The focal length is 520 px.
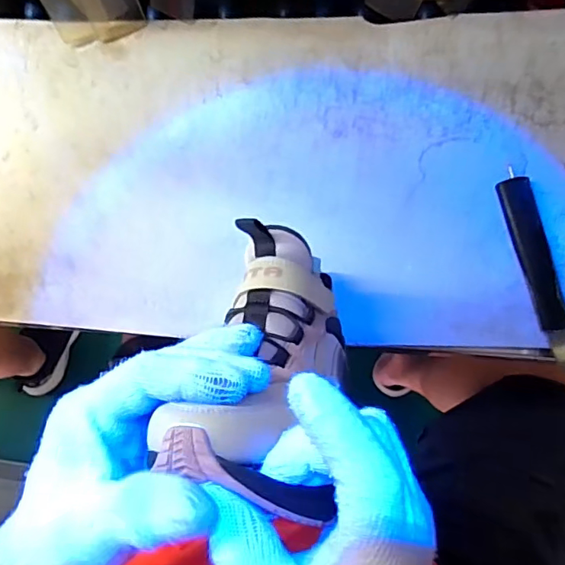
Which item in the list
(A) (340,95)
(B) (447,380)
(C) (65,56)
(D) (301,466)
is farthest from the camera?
(B) (447,380)

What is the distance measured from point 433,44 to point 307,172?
0.159 metres

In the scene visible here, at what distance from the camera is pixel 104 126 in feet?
1.704

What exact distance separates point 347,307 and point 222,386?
222mm

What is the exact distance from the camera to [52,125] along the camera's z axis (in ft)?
1.737

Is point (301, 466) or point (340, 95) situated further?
point (340, 95)

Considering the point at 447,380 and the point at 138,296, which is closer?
the point at 138,296

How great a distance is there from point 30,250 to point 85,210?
0.211 ft

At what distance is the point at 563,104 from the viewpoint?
45.6 cm

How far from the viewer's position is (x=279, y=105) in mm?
493

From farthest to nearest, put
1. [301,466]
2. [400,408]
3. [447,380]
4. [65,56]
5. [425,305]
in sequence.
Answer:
[400,408] → [447,380] → [65,56] → [425,305] → [301,466]

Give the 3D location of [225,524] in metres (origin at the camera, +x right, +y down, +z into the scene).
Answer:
(-0.025, 0.106, 0.219)

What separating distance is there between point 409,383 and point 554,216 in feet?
1.918

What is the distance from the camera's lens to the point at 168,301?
0.479 m

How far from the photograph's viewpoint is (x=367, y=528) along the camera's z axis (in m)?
0.195

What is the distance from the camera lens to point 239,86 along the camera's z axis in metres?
0.504

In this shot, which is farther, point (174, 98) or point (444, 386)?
point (444, 386)

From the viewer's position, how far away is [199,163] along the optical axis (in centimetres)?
49.5

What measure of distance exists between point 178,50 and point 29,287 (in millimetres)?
263

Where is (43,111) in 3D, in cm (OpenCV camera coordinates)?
(-22.8, -16.1, 53.3)

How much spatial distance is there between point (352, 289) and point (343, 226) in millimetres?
57

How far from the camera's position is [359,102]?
19.08 inches

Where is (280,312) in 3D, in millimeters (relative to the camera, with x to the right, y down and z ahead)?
(-1, 20, 326)
